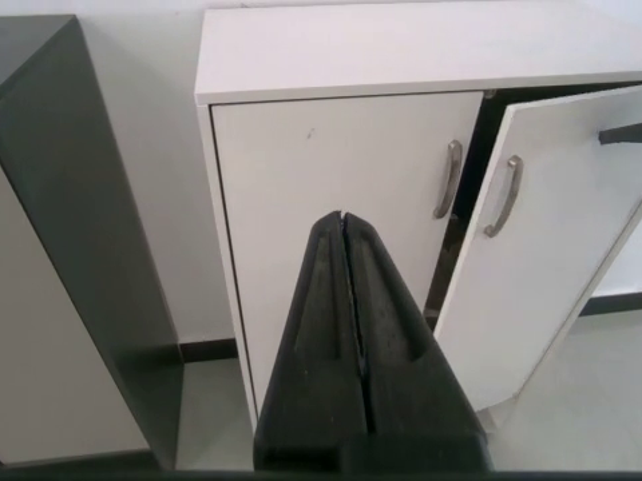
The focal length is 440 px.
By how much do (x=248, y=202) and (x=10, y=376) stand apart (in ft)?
1.44

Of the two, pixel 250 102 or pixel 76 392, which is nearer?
pixel 250 102

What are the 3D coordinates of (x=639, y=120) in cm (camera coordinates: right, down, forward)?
(33.4, -12.6, 47.2)

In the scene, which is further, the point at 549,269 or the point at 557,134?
the point at 549,269

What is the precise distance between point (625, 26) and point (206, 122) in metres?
0.54

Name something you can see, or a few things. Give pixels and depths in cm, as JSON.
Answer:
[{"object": "pale floor", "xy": [630, 388], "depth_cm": 109.1}]

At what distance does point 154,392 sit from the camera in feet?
2.65

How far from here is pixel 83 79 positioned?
57.5 cm

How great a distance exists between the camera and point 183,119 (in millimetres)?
691

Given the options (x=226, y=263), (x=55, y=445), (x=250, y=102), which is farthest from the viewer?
(x=55, y=445)

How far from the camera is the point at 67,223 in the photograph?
493mm

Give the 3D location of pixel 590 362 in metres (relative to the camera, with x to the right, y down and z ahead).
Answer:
(0.682, 0.312, 1.127)

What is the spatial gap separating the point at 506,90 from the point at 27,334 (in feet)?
2.01

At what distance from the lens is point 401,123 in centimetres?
42.7

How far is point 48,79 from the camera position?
0.47 m

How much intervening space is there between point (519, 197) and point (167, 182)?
0.56 metres

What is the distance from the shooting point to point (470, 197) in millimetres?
516

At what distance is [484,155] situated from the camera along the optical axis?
482 millimetres
